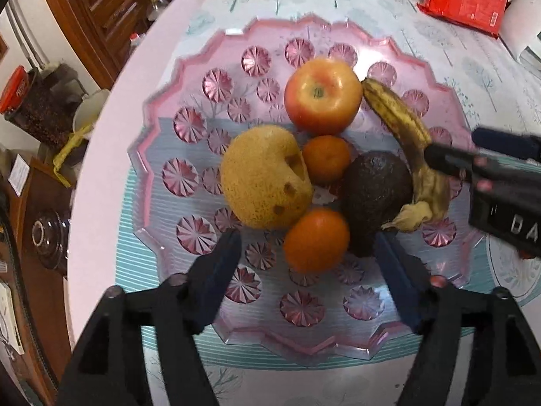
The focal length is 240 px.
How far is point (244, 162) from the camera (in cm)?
13.9
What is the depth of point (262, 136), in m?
0.149
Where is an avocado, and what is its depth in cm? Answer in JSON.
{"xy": [377, 192], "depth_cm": 15.5}
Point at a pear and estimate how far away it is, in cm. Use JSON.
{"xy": [264, 177], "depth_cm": 13.7}
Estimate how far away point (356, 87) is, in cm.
17.5
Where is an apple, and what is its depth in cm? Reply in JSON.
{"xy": [322, 101], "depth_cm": 17.4}
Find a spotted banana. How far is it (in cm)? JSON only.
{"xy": [408, 142], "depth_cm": 18.0}
